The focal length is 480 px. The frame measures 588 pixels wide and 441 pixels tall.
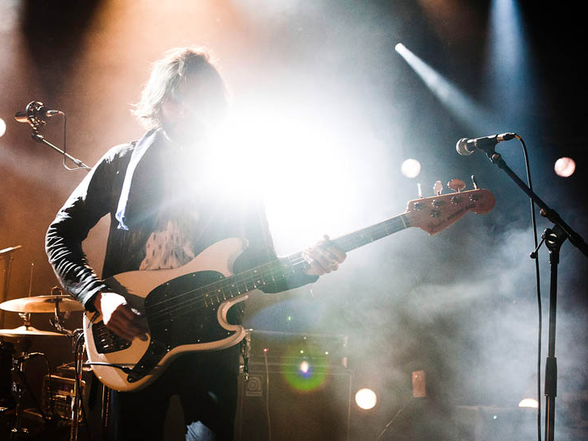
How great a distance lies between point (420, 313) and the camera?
5032mm

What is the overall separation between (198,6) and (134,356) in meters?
4.49

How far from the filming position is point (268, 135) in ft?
16.8

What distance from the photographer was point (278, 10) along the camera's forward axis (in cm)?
520

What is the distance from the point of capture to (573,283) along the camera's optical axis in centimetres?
502

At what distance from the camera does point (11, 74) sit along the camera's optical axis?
506cm

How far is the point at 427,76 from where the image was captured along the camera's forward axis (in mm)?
5356

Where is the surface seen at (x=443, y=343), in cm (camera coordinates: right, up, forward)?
(155, -127, 496)

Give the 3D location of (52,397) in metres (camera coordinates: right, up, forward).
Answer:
(-2.28, -1.67, 4.53)

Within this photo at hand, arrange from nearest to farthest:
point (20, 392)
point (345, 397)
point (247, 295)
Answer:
point (247, 295)
point (345, 397)
point (20, 392)

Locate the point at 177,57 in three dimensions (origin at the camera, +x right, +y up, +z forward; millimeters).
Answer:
(-503, 700, 2062)

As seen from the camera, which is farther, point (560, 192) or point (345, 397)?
point (560, 192)

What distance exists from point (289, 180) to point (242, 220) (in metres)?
3.16

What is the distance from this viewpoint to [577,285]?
501 cm

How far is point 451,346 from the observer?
4.94 metres

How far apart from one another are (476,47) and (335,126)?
173cm

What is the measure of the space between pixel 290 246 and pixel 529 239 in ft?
8.32

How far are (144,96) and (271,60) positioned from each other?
3.38 meters

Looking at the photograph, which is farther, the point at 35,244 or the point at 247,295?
the point at 35,244

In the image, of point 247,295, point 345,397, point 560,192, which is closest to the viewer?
point 247,295

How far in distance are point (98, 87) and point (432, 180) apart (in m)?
3.79

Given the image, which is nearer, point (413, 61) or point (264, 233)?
point (264, 233)

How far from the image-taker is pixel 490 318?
4.95 m
